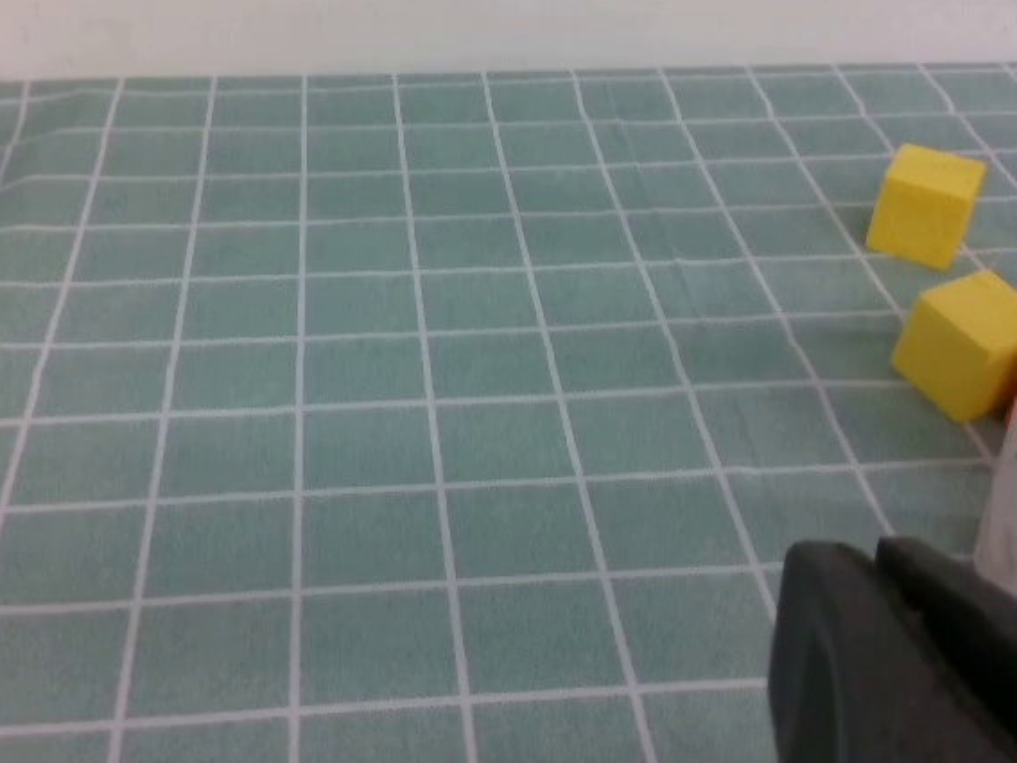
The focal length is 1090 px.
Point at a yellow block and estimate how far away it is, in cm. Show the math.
Position in the image: (931, 187)
Endpoints: (907, 258), (942, 152)
Apparent size = √((942 − 907)² + (258 − 152)²) = 112 px
True size ≈ 4.8 cm
Depth = focal length × true size / apparent size = 1090 × 4.8 / 112 = 46.7 cm
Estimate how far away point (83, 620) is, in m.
0.336
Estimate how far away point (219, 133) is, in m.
0.567
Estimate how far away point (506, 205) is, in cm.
51.9
